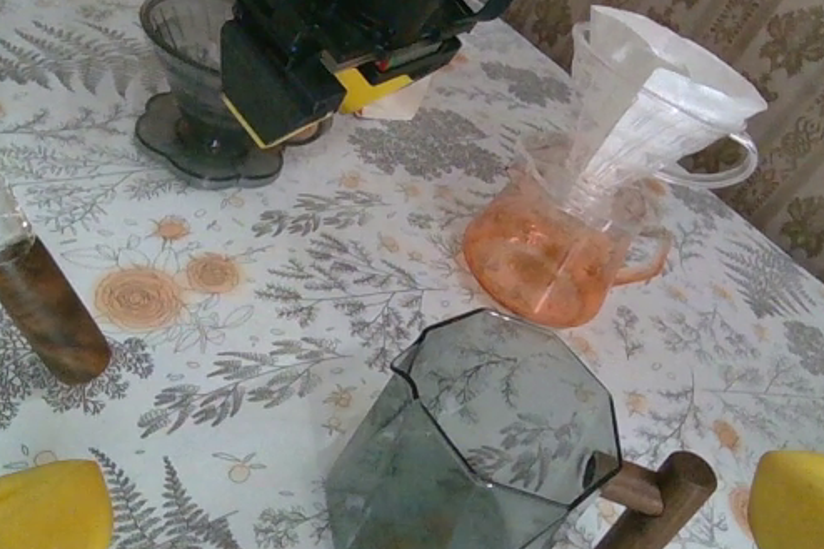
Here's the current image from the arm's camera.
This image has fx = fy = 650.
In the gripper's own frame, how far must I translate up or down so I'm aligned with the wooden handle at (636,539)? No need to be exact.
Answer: Go 0.14 metres down.
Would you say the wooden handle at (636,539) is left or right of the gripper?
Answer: Confirmed: right.
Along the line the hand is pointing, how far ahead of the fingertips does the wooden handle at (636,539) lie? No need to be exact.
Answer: Approx. 0.11 metres.
